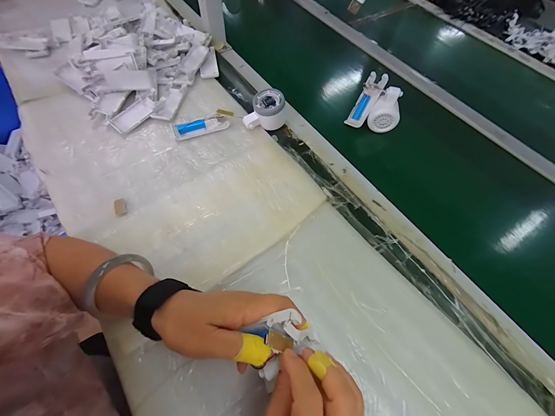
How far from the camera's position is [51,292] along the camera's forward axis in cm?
24.2

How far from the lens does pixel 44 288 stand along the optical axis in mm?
236

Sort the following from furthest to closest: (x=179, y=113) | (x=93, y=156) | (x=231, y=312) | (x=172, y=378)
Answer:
(x=179, y=113) → (x=93, y=156) → (x=172, y=378) → (x=231, y=312)

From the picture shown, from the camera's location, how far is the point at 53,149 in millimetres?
440

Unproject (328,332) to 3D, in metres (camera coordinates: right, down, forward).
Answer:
(0.065, 0.161, 0.332)

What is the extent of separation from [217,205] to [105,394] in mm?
256

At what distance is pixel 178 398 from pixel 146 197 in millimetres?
275

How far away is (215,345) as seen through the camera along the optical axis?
0.21 metres

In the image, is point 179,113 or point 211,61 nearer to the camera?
point 179,113

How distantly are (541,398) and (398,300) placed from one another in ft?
0.59

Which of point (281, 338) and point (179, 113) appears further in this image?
point (179, 113)

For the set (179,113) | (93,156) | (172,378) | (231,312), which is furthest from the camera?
(179,113)

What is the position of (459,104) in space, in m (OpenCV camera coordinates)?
(0.405, -0.231, 0.571)

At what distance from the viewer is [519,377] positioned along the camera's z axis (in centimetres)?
31.0

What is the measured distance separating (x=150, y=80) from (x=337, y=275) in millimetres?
496

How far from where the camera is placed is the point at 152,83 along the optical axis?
19.50 inches

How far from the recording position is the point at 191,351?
208mm

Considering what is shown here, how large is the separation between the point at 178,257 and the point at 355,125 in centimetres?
40.8

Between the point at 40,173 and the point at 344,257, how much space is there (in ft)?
1.65

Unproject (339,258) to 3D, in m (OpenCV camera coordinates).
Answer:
(0.092, 0.075, 0.381)

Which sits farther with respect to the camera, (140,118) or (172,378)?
(140,118)

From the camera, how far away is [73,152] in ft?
1.46

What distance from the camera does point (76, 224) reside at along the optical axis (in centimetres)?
37.2
